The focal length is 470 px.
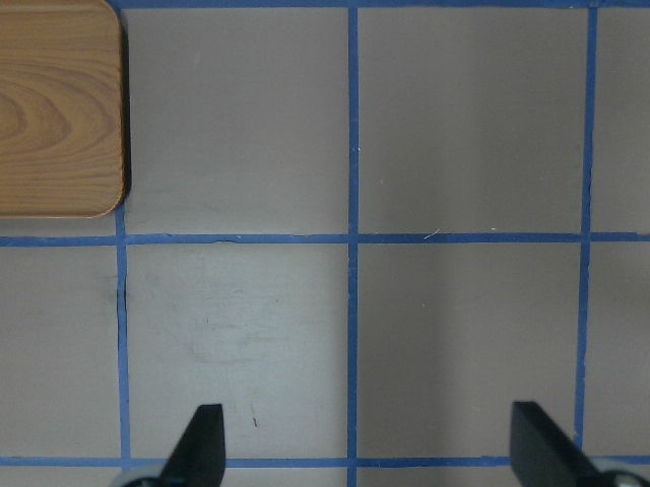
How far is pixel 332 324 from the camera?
0.493 meters

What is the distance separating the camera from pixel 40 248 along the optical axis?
0.490 metres

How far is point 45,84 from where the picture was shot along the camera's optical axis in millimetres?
478

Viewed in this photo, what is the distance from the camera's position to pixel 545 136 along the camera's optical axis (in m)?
0.482

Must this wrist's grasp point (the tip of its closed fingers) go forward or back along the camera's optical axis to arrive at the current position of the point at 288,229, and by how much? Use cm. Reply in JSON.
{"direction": "forward", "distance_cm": 32.8}

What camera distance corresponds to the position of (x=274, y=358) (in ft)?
1.624

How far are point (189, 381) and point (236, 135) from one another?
0.264 meters

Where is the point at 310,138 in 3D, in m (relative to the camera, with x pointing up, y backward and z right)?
(0.107, -0.483, -0.020)

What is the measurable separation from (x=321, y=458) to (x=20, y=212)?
1.333 ft

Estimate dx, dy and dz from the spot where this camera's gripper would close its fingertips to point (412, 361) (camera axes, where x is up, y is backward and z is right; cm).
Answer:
(-6.7, -33.4, 7.6)

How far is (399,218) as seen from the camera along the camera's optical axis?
48.7 cm

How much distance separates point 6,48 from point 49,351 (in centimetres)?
31.7

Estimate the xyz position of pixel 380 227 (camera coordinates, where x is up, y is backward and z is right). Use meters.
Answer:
(0.015, -0.488, 0.053)

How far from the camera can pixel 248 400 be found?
49.7 centimetres

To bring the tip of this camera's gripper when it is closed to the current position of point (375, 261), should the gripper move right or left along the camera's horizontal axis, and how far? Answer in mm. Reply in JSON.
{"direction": "right", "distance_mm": 36}

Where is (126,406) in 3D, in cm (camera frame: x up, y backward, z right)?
(-17.4, -49.9, -21.6)

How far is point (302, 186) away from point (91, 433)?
34.7cm

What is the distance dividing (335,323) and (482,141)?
0.242 meters

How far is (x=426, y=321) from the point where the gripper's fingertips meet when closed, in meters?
0.345

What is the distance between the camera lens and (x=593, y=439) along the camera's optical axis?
19.62 inches

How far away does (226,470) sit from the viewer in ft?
1.646

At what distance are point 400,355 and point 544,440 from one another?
379 mm
